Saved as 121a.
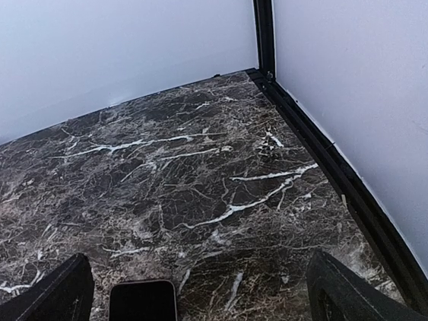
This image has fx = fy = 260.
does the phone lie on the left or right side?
left
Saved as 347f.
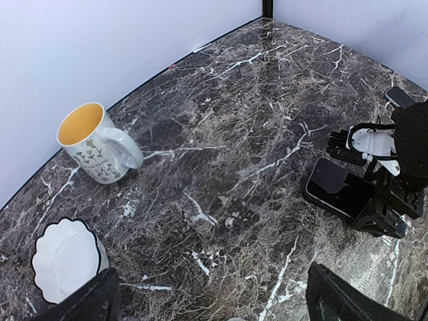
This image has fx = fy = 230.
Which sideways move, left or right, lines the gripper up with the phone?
right
